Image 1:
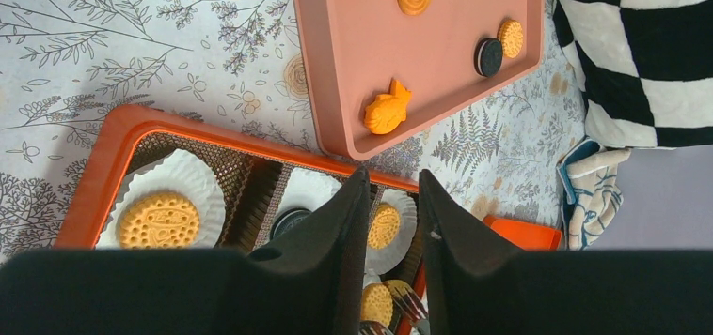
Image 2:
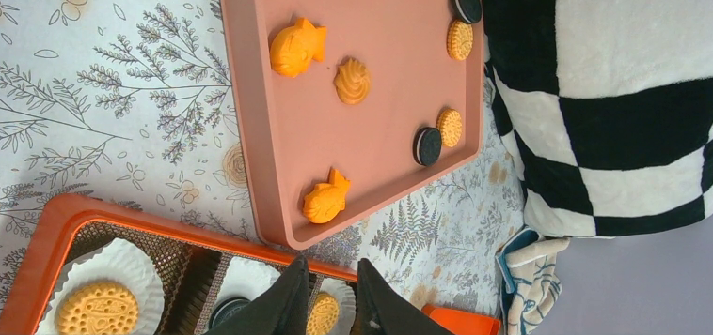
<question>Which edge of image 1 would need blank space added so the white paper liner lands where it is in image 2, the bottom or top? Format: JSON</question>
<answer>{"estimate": "top"}</answer>
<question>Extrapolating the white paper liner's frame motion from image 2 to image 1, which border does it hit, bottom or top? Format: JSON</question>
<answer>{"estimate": "top"}</answer>
